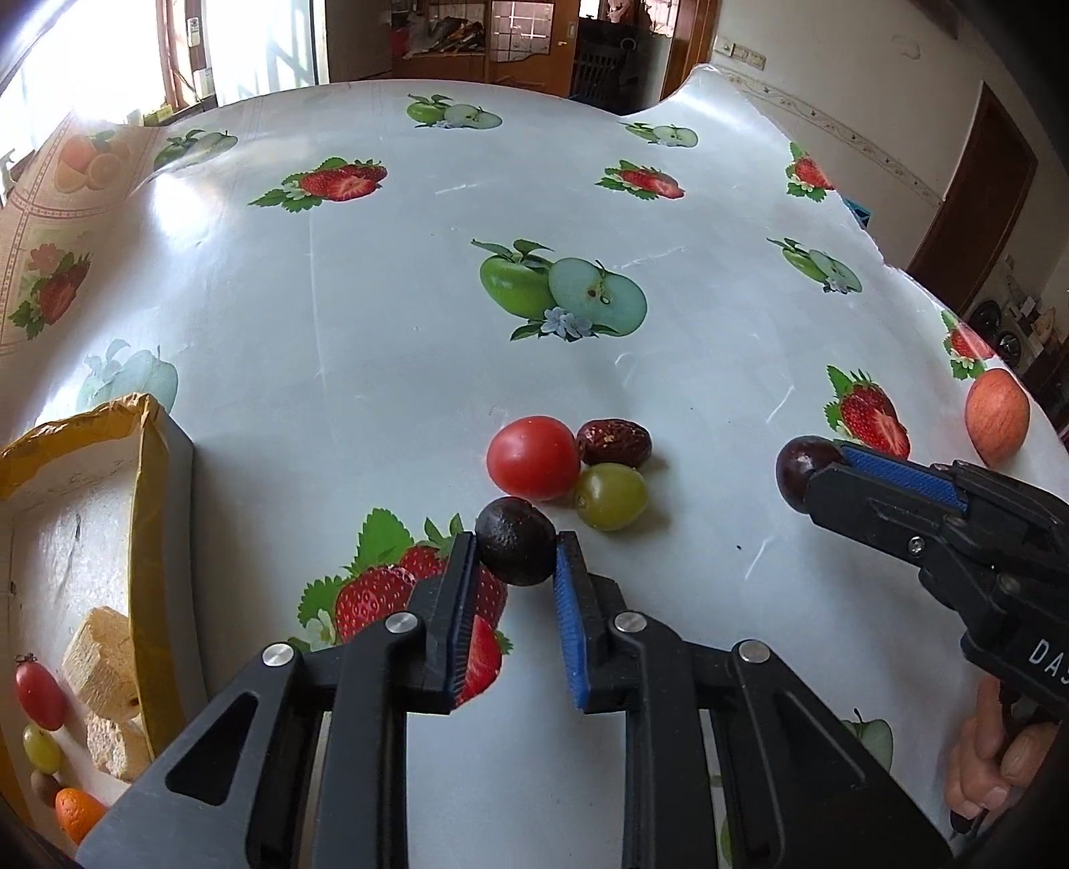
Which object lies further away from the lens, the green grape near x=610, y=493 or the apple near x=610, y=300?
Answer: The apple lies farther out.
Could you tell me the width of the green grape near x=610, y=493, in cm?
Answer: Around 2.4cm, I'd say.
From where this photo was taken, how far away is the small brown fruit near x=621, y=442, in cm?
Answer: The camera is 14.2cm from the small brown fruit near x=621, y=442.
